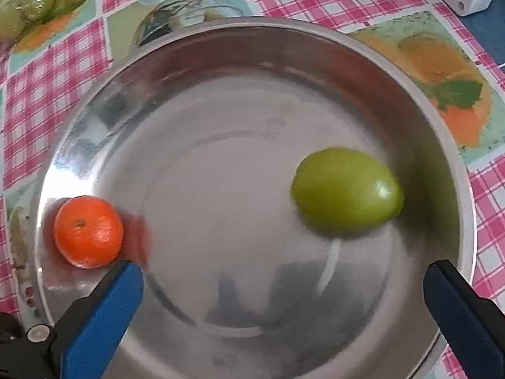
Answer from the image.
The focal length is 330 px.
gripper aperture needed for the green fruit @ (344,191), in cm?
4.5cm wide.

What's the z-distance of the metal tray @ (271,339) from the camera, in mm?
The depth is 153mm.

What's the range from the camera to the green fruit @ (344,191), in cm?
That's 14.2cm.

